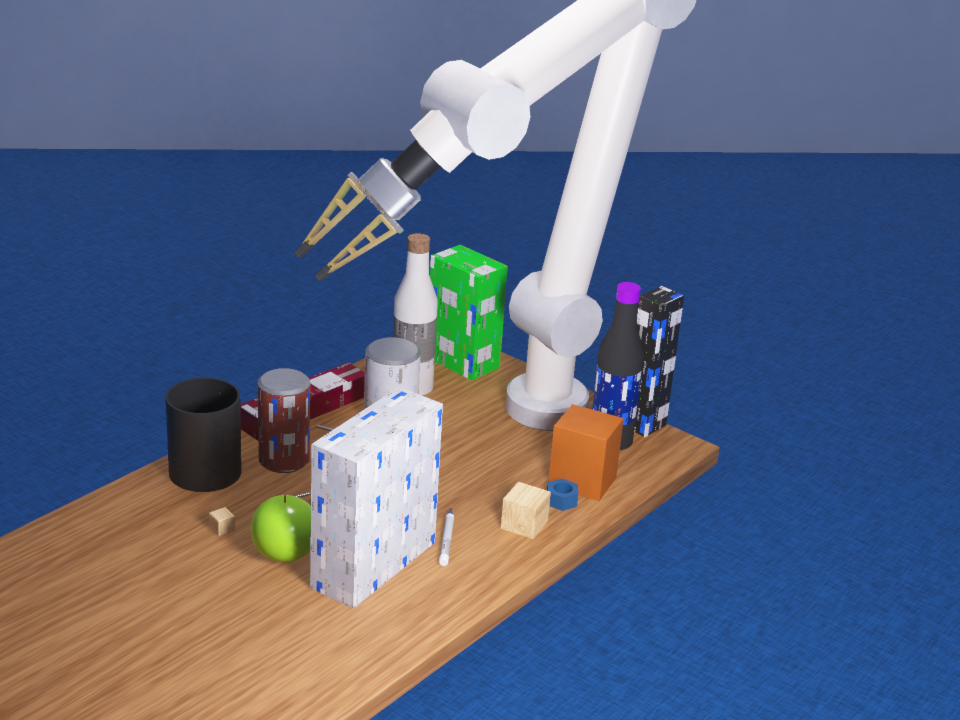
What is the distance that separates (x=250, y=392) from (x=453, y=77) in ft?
6.253

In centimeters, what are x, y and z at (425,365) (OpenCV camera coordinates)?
(-7.6, 0.8, 213.7)

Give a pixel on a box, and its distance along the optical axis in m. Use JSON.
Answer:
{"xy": [468, 310], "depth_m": 2.161}

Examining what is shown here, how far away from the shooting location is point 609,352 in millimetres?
1997

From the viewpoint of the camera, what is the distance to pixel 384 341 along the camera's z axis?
2060mm

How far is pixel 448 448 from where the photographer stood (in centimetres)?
203.9

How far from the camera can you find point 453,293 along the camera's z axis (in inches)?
85.49

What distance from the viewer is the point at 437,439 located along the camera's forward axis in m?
1.770

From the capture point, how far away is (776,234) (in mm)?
4523

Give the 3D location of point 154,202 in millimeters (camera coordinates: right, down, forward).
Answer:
(-950, -460, 4451)

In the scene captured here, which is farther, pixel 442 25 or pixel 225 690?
pixel 442 25

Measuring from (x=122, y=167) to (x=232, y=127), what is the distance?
0.376 meters

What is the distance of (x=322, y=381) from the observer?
2.102 metres

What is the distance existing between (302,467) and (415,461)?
27.6 cm

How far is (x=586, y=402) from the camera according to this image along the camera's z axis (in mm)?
2107

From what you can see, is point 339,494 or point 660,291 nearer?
point 339,494

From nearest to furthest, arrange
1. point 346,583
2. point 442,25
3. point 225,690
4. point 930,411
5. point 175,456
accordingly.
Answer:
point 225,690 < point 346,583 < point 175,456 < point 930,411 < point 442,25

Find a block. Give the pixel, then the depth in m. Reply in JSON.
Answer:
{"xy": [222, 521], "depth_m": 1.825}

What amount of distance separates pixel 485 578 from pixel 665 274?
2.538 meters
